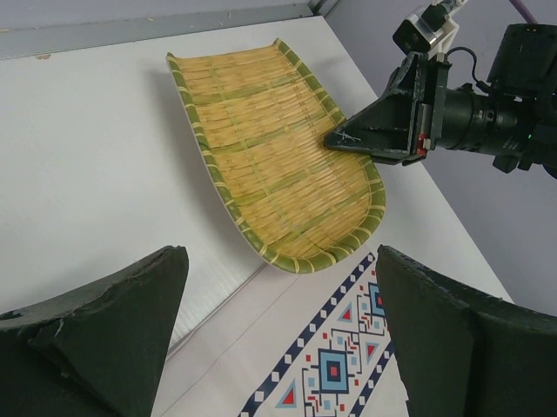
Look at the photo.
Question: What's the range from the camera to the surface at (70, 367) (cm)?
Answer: about 6.9 cm

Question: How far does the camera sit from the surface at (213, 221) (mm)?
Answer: about 271 mm

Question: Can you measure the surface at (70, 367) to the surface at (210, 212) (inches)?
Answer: about 8.1 in

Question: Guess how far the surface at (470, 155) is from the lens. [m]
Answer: about 0.521 m

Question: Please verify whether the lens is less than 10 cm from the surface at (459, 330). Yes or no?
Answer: yes

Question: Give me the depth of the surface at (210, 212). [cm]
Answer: about 27.2 cm

